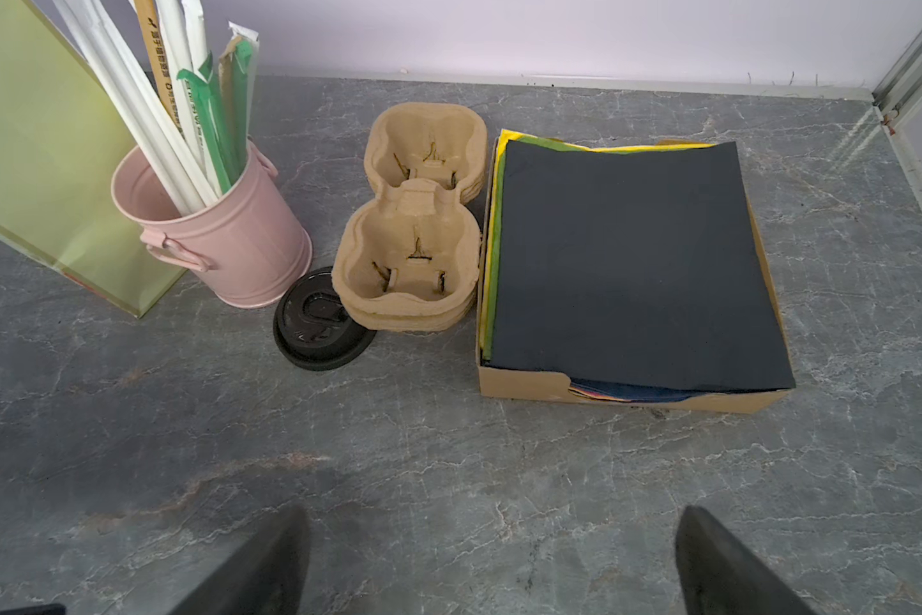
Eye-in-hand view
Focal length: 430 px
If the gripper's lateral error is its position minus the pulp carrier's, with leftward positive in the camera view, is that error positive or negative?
Negative
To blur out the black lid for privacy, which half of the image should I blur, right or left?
Left
